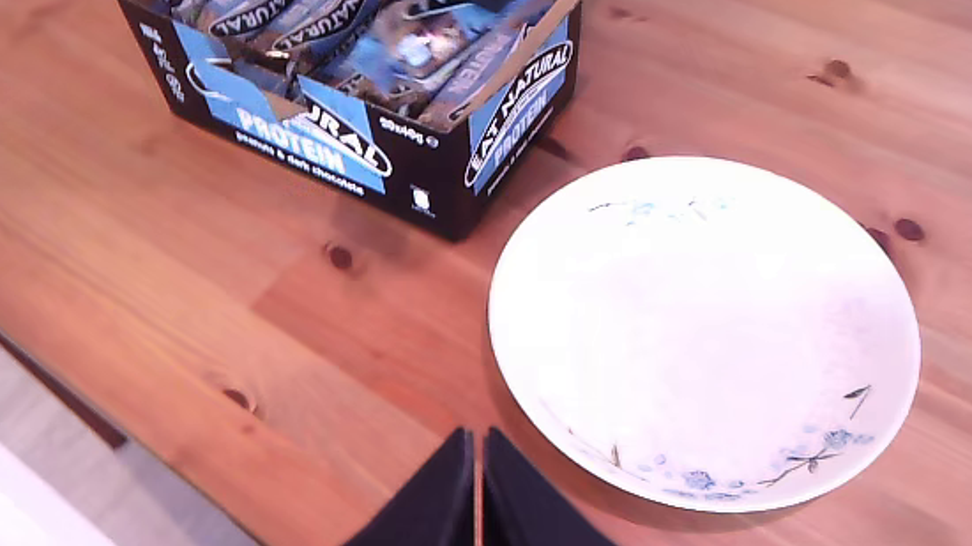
[request] If the plate seen at [706, 333] is the target, which direction of camera turn would correct the aim, left or right?
[reply] Right
[request] If a marble started at the plate seen at [706, 333] and rolled straight toward the left edge of the photo, would it cross the photo's centre line?
[reply] Yes
